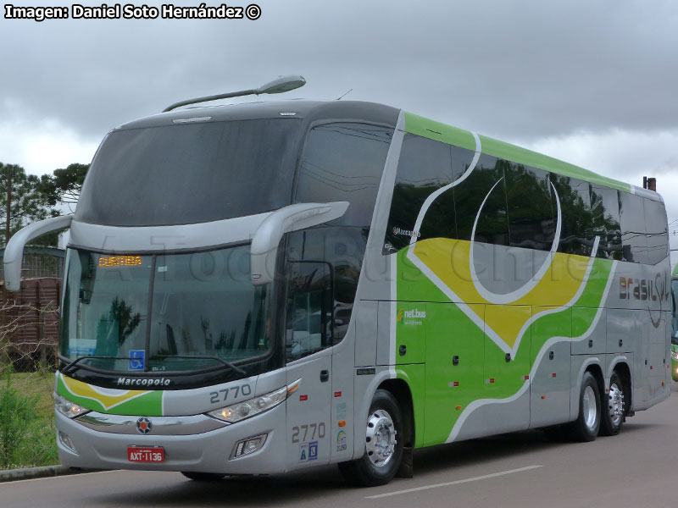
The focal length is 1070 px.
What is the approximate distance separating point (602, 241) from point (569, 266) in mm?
1646

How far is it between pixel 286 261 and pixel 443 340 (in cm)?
341

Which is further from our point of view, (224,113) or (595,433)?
(595,433)

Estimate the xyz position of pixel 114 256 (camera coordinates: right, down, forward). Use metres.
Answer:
(-2.30, 0.03, 10.96)

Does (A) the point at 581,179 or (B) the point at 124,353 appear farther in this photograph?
(A) the point at 581,179

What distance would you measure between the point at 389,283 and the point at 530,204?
445 centimetres

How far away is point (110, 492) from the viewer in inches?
474

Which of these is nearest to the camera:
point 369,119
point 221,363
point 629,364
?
point 221,363

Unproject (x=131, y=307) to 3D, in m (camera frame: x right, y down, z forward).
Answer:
(-2.08, 0.54, 10.73)

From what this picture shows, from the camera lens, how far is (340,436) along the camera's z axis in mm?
11281

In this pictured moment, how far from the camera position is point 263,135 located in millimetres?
11203

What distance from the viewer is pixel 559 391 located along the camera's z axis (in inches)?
652

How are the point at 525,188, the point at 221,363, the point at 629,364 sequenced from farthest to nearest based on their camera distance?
the point at 629,364 > the point at 525,188 > the point at 221,363

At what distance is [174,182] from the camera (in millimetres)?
11125

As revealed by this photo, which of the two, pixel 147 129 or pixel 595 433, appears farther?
pixel 595 433

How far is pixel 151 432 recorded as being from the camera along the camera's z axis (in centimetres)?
1036

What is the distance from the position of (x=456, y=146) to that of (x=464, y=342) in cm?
257

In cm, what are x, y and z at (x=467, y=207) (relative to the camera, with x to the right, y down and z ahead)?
(168, -62, 1398)

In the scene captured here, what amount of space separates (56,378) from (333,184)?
3591 millimetres

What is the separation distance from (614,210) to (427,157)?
7060 millimetres

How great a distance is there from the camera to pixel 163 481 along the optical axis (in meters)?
13.1

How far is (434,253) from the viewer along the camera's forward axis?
43.1ft

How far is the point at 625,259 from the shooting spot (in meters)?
19.2
